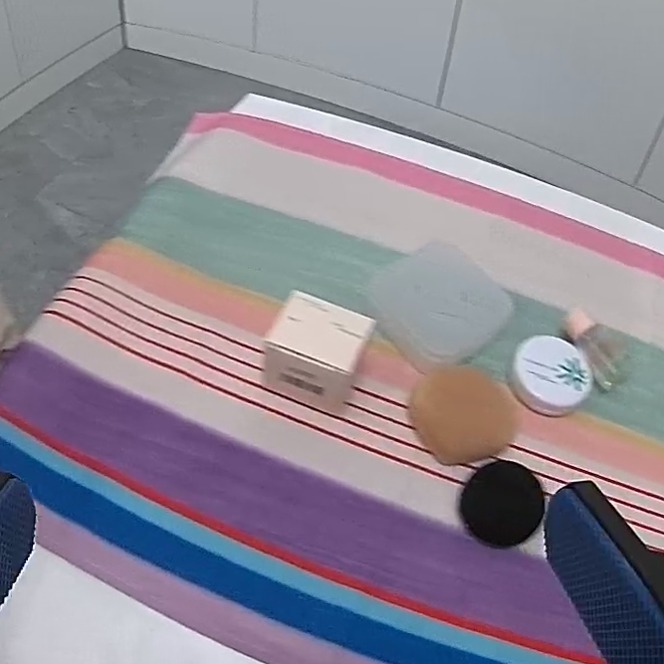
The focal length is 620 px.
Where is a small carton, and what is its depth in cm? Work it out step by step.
Position in the image: (319, 339)
Edge pixels: (295, 396), (331, 303)
Size in the image = √((331 - 295)² + (396 - 303)²) = 100 px
Real size ≈ 5.8 cm
Distance from the camera = focal length × real size / size in the image = 620 × 5.8 / 100 = 36.0 cm
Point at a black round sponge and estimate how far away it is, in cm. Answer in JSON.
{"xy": [501, 502], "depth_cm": 32.5}
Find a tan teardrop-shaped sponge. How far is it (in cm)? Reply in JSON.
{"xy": [462, 412], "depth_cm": 35.8}
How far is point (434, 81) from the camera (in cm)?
123.9
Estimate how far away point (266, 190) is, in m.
0.499
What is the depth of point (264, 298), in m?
0.425
